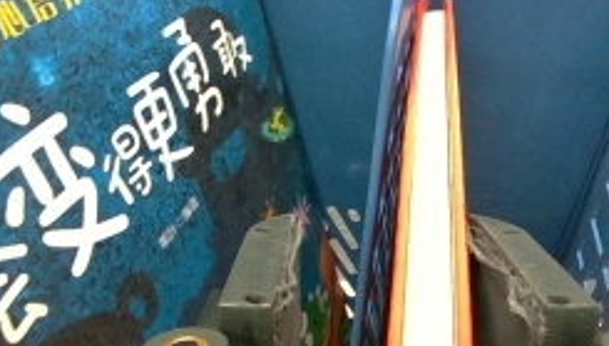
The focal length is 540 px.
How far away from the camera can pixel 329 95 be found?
0.235 m

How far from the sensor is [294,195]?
0.239m

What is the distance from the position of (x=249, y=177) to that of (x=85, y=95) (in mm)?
80

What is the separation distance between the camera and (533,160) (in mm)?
226

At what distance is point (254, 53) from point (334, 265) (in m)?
0.124

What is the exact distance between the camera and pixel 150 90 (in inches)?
6.09

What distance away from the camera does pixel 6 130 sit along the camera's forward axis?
113 mm

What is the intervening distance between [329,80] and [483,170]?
0.256 feet

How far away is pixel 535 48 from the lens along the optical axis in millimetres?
200

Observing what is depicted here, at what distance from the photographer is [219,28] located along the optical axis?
189mm

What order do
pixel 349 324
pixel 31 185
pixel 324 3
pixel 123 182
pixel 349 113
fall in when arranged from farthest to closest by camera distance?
pixel 349 324 > pixel 349 113 > pixel 324 3 > pixel 123 182 > pixel 31 185

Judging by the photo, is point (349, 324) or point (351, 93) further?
point (349, 324)

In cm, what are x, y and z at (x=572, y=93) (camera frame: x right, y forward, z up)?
(10.4, 20.5, 3.1)

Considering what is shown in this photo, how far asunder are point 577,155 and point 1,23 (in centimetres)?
20.5

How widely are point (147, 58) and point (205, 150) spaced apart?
0.116 feet

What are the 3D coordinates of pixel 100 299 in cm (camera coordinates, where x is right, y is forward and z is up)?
(-5.0, 13.4, -3.2)

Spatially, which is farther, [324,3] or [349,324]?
[349,324]

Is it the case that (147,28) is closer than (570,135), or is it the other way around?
(147,28)

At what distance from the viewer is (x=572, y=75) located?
202 millimetres

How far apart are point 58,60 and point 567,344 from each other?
117mm

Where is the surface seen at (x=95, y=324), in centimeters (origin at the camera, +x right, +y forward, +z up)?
(-5.1, 13.1, -3.7)

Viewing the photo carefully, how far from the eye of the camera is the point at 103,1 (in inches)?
5.52

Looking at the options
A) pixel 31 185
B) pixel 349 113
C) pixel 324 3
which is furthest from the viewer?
pixel 349 113
